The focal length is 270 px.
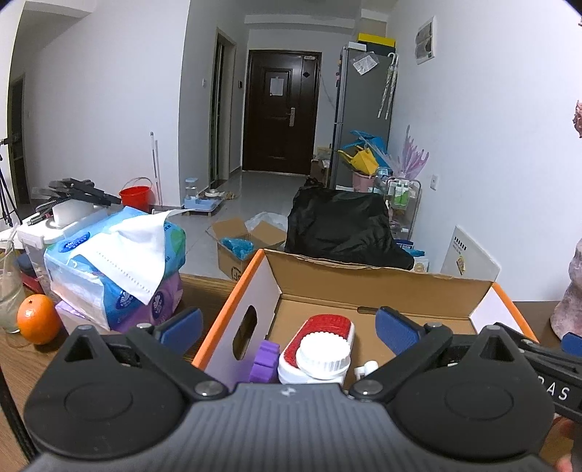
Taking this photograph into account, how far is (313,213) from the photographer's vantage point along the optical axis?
4.296ft

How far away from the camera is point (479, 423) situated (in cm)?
3.8

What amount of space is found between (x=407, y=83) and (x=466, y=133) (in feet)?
3.887

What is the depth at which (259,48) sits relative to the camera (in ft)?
11.655

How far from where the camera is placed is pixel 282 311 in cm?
33.7

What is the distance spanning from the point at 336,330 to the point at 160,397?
22.4 centimetres

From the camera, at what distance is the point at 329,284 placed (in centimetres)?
34.3

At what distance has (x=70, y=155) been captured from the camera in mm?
2260

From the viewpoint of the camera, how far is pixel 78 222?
0.795 feet

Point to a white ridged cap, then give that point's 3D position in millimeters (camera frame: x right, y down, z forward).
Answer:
(323,354), at (24, 80, 183)

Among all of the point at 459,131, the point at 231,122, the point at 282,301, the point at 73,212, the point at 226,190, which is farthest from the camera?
the point at 231,122

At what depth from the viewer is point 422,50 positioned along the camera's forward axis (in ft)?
4.850

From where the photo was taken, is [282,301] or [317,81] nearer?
[282,301]

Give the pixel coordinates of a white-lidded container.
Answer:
(54, 226)

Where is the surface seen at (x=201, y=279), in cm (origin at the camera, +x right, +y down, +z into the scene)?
(-13.1, 5.5, 38.7)

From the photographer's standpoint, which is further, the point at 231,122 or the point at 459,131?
the point at 231,122

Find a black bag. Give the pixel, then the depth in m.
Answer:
(342, 225), 1.311 m

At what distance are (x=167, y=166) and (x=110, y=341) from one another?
8.598 ft

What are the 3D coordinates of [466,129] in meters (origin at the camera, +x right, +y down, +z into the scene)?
(0.900, -0.574, 1.083)

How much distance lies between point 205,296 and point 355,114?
261.2cm
